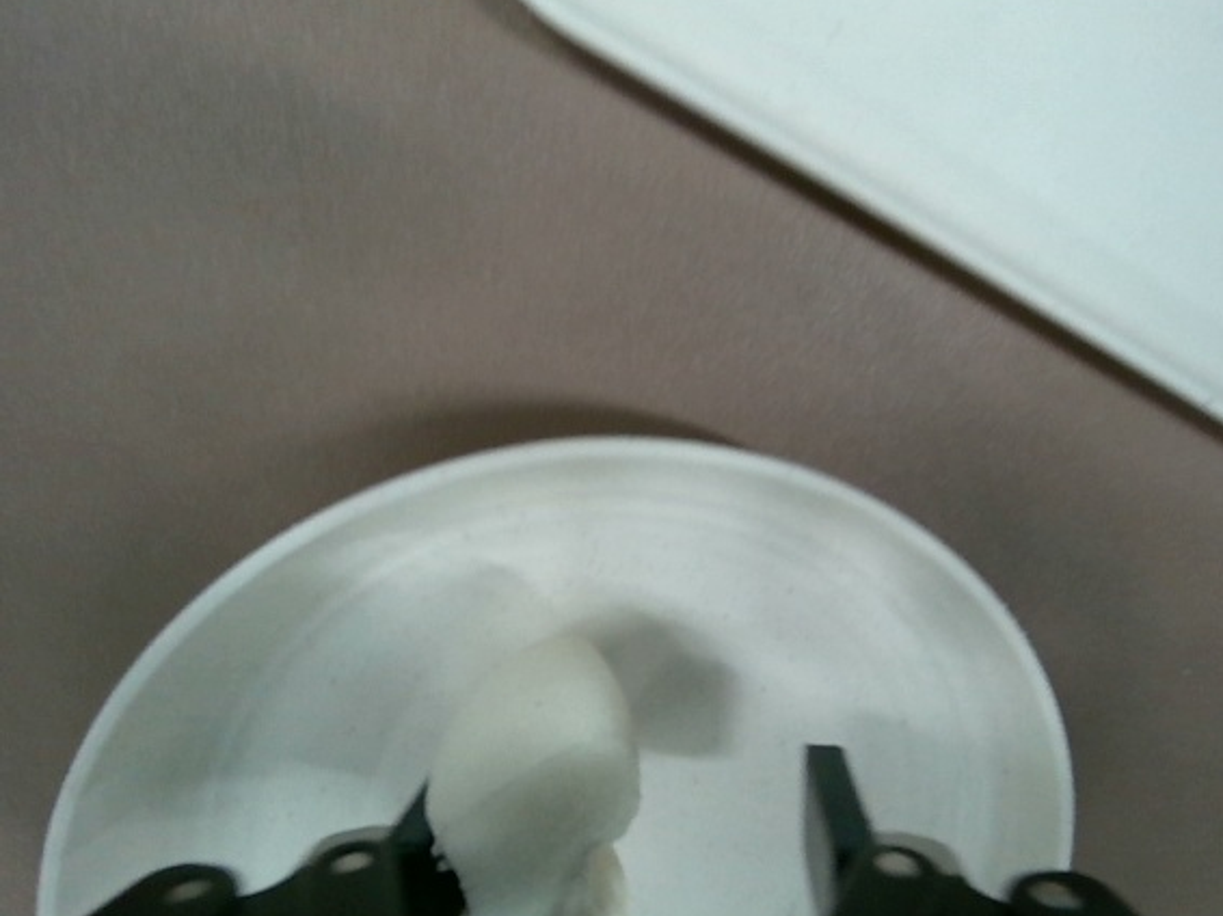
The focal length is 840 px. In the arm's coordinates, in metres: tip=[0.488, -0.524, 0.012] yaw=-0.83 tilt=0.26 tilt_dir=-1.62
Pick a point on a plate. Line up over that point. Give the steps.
Plate: at (865, 599)
Going straight down, the gripper lands at: (636, 773)
Gap right in the picture ≈ 0.048 m
Gap up in the picture ≈ 0.038 m
Picture right, in the arm's axes = (cos(yaw), sin(yaw)) = (cos(-0.83), sin(-0.83)) = (0.675, -0.738)
Picture up, in the arm's axes = (-sin(yaw), cos(yaw)) = (0.738, 0.675)
Move = gap right × picture right + gap up × picture up = 0.048 × (0.675, -0.738) + 0.038 × (0.738, 0.675) = (0.060, -0.010) m
New position = tip + move = (0.488, -0.524) + (0.060, -0.010) = (0.548, -0.534) m
Distance to move = √(0.060² + (-0.010)²) = 0.061 m
Lined up to begin with (within 0.02 m)? 0.061 ≥ 0.02, so no
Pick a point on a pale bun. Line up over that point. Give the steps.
Pale bun: at (541, 785)
Going straight down, the gripper lands at: (636, 773)
Gap right in the picture ≈ -0.019 m
Gap up in the picture ≈ 0.031 m
Picture right, in the arm's axes = (cos(yaw), sin(yaw)) = (cos(-0.83), sin(-0.83)) = (0.675, -0.738)
Picture up, in the arm's axes = (-sin(yaw), cos(yaw)) = (0.738, 0.675)
Move = gap right × picture right + gap up × picture up = -0.019 × (0.675, -0.738) + 0.031 × (0.738, 0.675) = (0.010, 0.035) m
New position = tip + move = (0.488, -0.524) + (0.010, 0.035) = (0.498, -0.489) m
Distance to move = √(0.010² + 0.035²) = 0.036 m
Lined up to begin with (within 0.02 m)? 0.036 ≥ 0.02, so no
